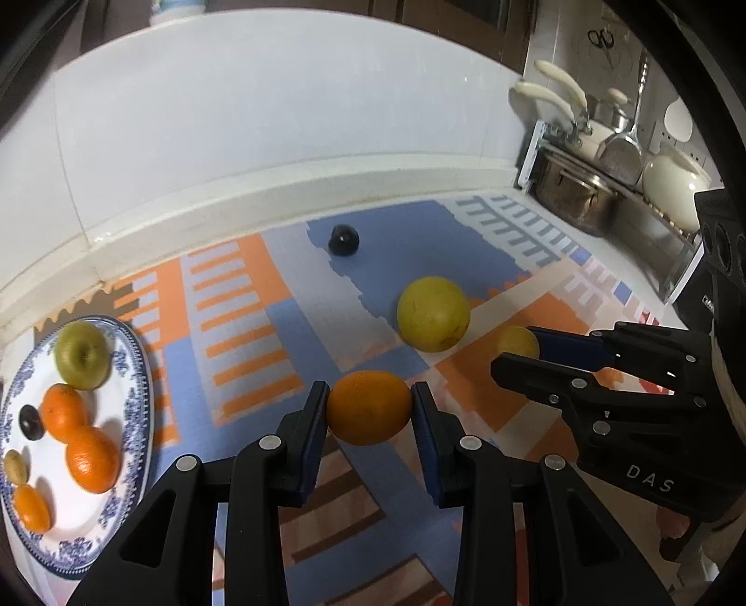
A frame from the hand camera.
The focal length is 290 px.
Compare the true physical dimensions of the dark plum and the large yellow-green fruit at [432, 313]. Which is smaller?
the dark plum
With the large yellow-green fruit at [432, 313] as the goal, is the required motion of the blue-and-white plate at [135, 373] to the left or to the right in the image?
right
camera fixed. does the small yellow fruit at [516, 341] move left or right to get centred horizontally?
left
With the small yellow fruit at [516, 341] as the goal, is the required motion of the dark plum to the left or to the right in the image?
right
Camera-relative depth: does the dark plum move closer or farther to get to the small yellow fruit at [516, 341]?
closer
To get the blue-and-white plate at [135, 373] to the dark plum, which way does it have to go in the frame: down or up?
up
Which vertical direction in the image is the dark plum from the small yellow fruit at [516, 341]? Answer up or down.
up
